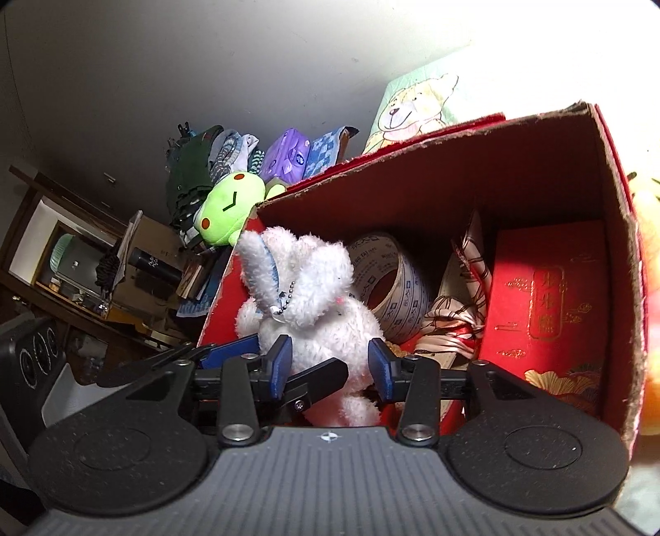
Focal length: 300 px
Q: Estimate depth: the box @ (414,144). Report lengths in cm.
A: ~16.9 centimetres
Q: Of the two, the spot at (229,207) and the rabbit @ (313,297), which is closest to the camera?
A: the rabbit @ (313,297)
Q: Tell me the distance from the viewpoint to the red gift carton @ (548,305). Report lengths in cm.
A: ~14.9 centimetres
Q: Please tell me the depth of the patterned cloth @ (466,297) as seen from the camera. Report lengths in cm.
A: ~20.6 centimetres
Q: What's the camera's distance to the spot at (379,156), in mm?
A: ~188 millimetres
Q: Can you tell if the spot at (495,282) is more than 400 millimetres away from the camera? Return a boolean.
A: false
